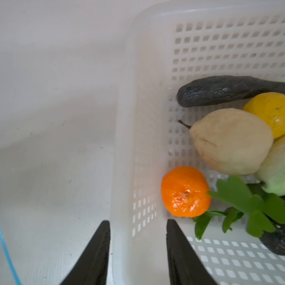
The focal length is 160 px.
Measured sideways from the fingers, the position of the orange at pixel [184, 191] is 54 millimeters to the right.
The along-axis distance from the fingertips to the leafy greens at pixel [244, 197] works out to 36 millimeters.
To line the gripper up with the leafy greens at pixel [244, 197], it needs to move 91 millimeters to the right.
